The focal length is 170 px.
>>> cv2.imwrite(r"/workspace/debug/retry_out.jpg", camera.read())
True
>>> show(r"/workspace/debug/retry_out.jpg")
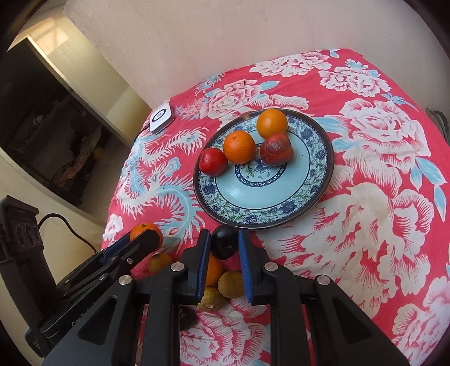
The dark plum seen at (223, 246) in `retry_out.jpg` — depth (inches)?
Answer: 4.6 in.
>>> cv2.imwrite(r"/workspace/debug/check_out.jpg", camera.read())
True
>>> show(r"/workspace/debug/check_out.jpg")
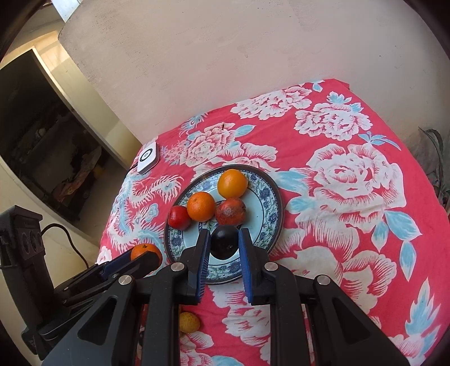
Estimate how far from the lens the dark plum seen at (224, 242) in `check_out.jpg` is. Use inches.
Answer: 4.6 in.
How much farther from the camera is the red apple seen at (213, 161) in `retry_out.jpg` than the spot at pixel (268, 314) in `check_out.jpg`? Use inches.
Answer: 2.2 in.
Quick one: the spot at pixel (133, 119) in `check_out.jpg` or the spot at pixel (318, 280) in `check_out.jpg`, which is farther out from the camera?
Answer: The spot at pixel (133, 119) in `check_out.jpg`.
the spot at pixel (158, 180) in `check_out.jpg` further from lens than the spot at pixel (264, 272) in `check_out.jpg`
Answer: Yes.
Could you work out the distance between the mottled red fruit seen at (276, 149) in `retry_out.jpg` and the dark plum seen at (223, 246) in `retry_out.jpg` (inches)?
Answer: 3.6 in.
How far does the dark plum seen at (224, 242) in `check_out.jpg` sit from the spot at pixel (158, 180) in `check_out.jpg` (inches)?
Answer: 9.3 in.
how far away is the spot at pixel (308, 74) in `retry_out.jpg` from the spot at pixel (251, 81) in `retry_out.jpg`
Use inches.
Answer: 4.3 in.
